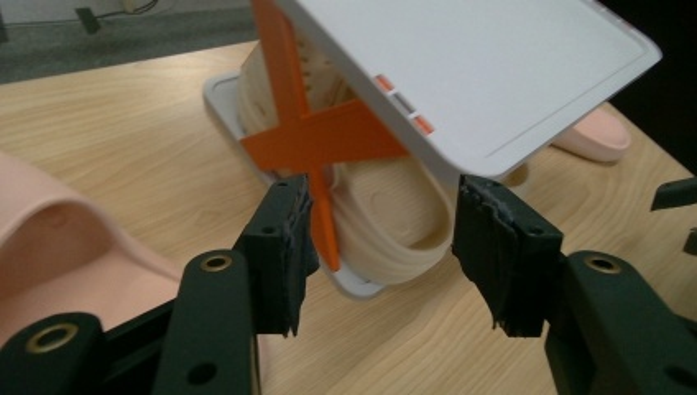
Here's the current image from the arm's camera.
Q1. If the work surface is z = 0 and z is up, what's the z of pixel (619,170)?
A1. Its height is 0 mm.

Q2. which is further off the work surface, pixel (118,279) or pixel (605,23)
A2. It's pixel (605,23).

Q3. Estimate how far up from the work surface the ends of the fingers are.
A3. The tips are 179 mm up.

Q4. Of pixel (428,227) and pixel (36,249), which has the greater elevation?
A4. Pixel (428,227) is higher.

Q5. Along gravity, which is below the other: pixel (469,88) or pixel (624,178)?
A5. Pixel (624,178) is lower.

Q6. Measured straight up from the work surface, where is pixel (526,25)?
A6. Its height is 172 mm.

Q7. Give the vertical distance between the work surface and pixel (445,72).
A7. Its height is 171 mm.

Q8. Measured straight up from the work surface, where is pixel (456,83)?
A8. Its height is 171 mm.

